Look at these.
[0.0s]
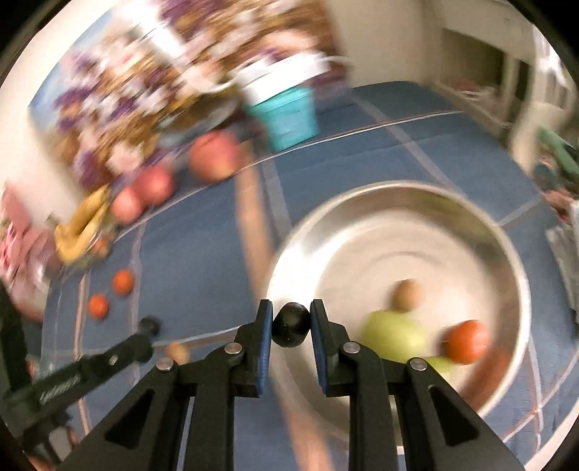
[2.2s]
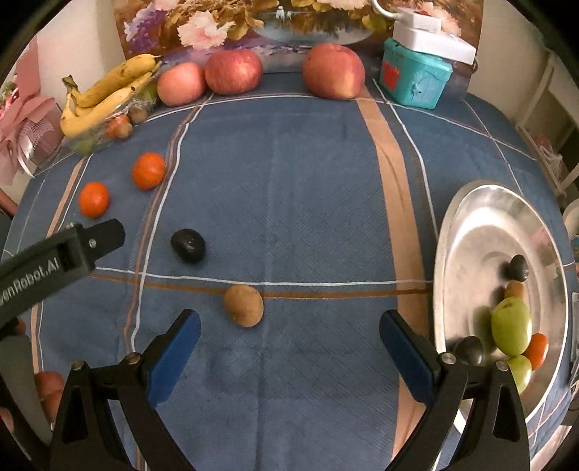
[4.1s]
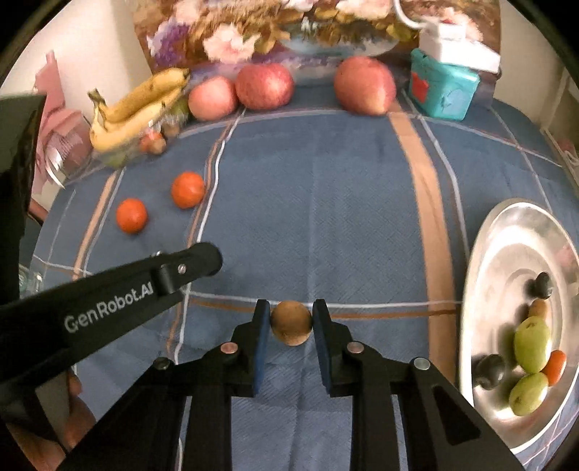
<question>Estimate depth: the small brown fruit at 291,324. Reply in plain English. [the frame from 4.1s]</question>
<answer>It's about 0.12 meters away.</answer>
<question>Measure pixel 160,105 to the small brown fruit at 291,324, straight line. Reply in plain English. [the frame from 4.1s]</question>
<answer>About 0.32 meters.</answer>
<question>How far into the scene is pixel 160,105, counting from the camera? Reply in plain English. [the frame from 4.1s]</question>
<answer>0.22 meters, roughly.</answer>
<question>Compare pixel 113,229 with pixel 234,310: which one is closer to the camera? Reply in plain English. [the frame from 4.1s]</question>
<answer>The nearer one is pixel 234,310.</answer>
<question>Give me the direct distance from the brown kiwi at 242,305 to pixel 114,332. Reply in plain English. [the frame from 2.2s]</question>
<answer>roughly 0.12 meters</answer>
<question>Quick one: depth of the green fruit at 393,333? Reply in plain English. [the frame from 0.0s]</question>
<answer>It's roughly 0.13 meters from the lens.</answer>
